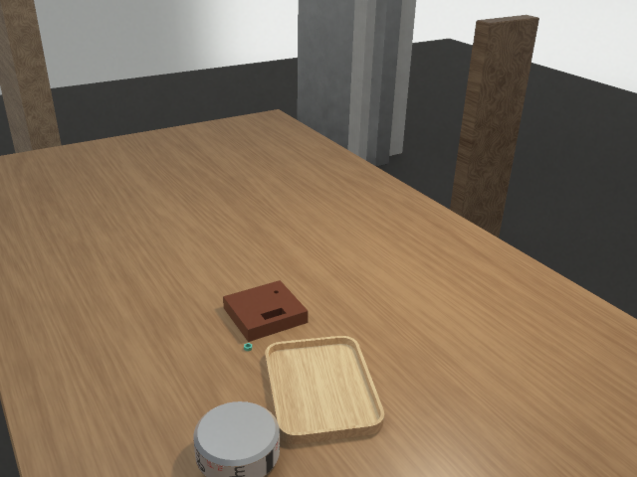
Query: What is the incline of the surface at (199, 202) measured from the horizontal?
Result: 0°
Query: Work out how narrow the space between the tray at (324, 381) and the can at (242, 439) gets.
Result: 0.5 cm
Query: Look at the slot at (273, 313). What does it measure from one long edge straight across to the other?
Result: 1.4 cm
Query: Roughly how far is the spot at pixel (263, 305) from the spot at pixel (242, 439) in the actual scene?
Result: 24.6 cm
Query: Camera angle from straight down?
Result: 60°
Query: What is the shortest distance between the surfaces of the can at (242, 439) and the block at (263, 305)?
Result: 13.7 cm
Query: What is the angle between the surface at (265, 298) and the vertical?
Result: 90°
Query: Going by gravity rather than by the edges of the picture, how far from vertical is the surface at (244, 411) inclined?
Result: 90°
